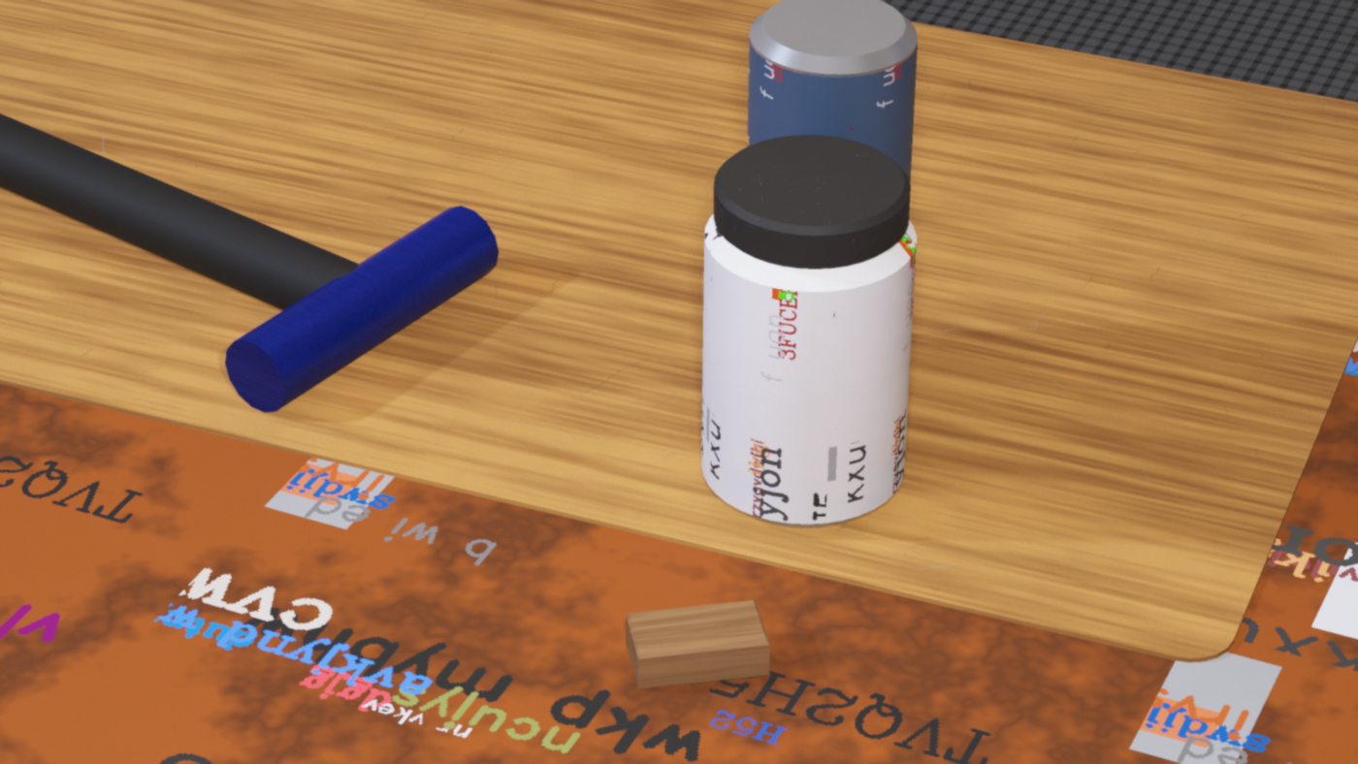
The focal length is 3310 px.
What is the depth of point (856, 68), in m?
1.022
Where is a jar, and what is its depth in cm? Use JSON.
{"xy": [807, 330], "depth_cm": 99.5}
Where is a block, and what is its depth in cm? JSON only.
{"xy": [697, 644], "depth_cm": 97.4}
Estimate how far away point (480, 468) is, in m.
1.069
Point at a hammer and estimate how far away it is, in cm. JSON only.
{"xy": [259, 262], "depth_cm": 113.6}
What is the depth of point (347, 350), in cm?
110.4
